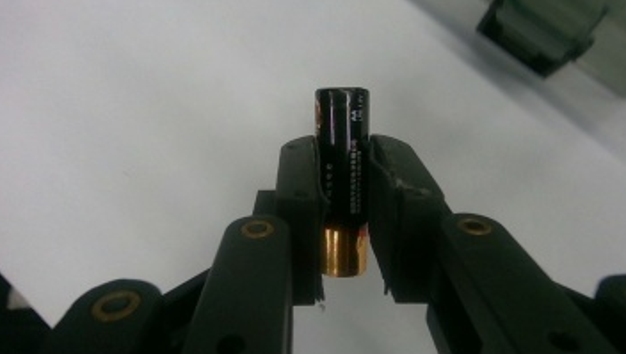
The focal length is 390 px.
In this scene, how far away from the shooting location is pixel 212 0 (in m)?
0.138

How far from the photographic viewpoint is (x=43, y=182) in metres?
0.151

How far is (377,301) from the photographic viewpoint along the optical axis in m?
0.129

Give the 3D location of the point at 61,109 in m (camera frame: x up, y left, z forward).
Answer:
(0.026, 0.098, 0.149)

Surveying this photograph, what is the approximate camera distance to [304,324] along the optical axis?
0.133m

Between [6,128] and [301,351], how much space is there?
0.474ft

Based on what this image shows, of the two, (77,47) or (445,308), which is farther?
(77,47)

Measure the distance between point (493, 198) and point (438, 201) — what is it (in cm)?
5.8

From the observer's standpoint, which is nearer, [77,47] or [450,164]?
[450,164]

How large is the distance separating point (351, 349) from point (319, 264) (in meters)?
0.068

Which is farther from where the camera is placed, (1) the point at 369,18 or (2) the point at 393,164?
(1) the point at 369,18

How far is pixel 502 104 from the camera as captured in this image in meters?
0.123

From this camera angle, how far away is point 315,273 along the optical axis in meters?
0.077

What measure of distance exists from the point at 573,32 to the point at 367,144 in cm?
5.7

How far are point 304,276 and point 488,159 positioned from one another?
79 millimetres

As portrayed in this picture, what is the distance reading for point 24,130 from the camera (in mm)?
152

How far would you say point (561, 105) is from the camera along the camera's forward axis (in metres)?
0.120

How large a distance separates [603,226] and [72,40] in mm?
197

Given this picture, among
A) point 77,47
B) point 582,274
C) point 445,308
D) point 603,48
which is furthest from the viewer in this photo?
point 77,47

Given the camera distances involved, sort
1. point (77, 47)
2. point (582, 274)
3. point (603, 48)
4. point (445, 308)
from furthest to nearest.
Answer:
1. point (77, 47)
2. point (582, 274)
3. point (603, 48)
4. point (445, 308)

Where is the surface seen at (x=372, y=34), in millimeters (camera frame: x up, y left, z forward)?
(47, -20, 129)

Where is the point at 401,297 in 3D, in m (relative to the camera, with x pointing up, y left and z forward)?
(-0.026, -0.019, 0.081)

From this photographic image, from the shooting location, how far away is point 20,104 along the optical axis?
152mm
